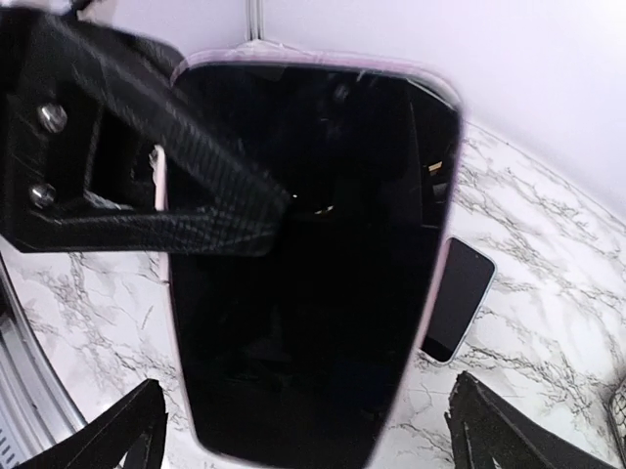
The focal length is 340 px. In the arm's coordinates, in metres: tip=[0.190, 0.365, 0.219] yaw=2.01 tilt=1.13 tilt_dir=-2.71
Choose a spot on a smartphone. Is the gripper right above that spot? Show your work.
Smartphone: pixel (459, 298)
Going straight down, the gripper lands at: (308, 404)
Gap right in the picture ≈ 0.165 m
Gap up in the picture ≈ 0.131 m
Picture right, in the arm's axes = (cos(yaw), sin(yaw)) = (cos(2.01), sin(2.01)) = (-0.425, 0.905)
Picture up, in the arm's axes = (-sin(yaw), cos(yaw)) = (-0.905, -0.425)
Move = gap right × picture right + gap up × picture up = 0.165 × (-0.425, 0.905) + 0.131 × (-0.905, -0.425) = (-0.189, 0.094) m
New position = tip + move = (0.190, 0.365) + (-0.189, 0.094) = (0.001, 0.459) m
Length of the move = √((-0.189)² + 0.094²) = 0.211 m
Lined up (within 0.02 m)? 0.211 ≥ 0.02, so no
